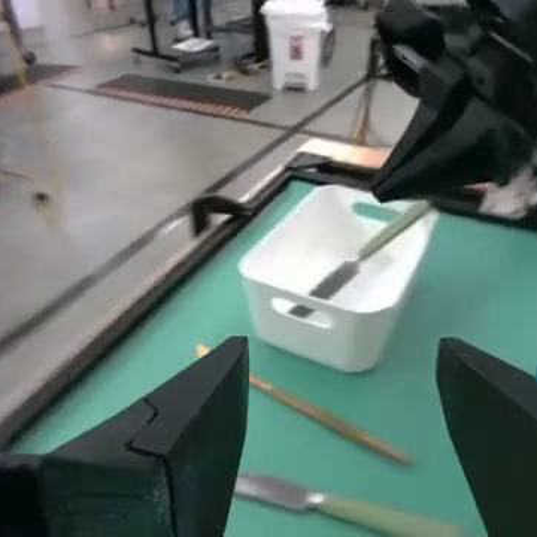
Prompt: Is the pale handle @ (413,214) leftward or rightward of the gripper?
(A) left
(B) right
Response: B

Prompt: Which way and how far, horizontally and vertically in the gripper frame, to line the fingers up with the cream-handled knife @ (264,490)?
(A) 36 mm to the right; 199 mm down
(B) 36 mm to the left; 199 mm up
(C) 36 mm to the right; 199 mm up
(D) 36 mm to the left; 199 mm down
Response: D

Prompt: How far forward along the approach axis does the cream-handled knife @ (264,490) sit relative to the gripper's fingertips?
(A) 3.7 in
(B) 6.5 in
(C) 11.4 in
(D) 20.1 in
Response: B

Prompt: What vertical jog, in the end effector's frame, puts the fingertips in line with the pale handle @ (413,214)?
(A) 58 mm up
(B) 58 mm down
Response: B

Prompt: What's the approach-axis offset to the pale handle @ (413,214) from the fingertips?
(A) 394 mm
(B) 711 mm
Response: A

